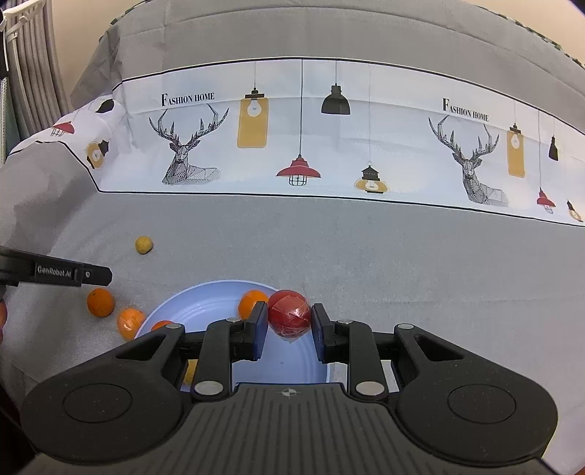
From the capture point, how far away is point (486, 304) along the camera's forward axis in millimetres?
288

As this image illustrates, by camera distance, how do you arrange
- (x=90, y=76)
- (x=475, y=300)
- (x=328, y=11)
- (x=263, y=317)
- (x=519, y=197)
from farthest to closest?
1. (x=90, y=76)
2. (x=519, y=197)
3. (x=328, y=11)
4. (x=475, y=300)
5. (x=263, y=317)

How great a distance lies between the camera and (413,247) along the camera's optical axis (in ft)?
1.215

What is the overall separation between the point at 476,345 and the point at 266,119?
0.529 m

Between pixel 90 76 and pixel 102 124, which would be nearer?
pixel 102 124

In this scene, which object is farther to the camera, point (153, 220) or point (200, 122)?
point (200, 122)

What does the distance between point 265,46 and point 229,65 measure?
8.6 centimetres

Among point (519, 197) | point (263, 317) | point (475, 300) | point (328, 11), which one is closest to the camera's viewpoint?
point (263, 317)

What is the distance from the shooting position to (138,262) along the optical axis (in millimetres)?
356

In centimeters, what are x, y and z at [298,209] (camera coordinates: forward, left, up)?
(43.9, -1.2, 5.7)

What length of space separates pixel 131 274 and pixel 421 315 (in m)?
0.384

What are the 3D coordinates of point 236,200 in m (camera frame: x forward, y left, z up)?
(0.462, 0.095, 0.077)

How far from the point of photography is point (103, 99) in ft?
1.726

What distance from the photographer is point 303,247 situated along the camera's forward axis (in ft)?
1.232

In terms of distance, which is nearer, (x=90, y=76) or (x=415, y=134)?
(x=415, y=134)

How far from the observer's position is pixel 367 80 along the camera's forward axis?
1.527 feet

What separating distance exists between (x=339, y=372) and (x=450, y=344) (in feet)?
0.644

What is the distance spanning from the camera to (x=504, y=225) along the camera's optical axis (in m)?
0.406

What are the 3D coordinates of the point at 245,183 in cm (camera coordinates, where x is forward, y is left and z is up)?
(49.4, 8.5, 11.3)

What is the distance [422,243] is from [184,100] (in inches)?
21.90

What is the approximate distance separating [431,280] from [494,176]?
0.367m

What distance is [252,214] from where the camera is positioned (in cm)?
43.2

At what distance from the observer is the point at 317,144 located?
0.512 meters
